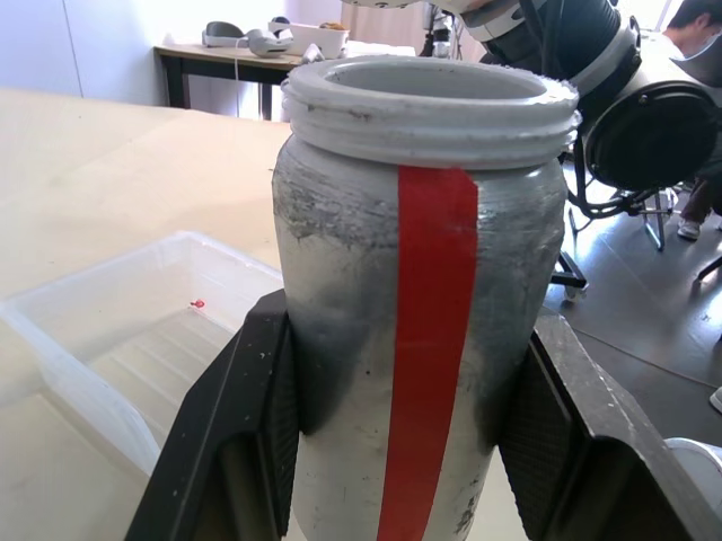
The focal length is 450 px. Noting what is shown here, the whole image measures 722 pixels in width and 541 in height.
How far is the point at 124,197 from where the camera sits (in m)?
0.392

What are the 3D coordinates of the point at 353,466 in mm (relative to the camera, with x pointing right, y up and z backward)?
(-1, -33, -75)

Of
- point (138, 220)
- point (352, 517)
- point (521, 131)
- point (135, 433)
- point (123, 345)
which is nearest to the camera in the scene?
point (521, 131)

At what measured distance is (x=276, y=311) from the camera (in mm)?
77

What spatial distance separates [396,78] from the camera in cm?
7.8

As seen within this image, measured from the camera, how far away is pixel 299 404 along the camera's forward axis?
0.078 meters

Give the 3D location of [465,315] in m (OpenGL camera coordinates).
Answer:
(0.014, -0.006, -0.060)

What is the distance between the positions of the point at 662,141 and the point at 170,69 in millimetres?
1181

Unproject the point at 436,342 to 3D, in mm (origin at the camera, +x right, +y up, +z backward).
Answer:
(10, -10, -61)

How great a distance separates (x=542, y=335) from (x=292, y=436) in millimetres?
44

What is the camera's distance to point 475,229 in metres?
0.057

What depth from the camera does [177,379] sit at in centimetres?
21.6

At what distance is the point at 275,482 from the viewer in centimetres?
6.4

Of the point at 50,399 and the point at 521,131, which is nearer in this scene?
the point at 521,131

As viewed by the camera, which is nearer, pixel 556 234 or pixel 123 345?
pixel 556 234

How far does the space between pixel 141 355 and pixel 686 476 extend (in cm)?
22.9

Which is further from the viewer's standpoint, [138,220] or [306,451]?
[138,220]

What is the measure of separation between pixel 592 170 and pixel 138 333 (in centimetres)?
27.4

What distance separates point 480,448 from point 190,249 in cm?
27.2

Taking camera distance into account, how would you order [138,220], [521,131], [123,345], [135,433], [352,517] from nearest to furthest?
[521,131] < [352,517] < [135,433] < [123,345] < [138,220]

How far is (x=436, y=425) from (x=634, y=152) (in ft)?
0.806

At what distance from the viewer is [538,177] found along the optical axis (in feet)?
0.197

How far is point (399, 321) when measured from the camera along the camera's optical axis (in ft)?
0.198
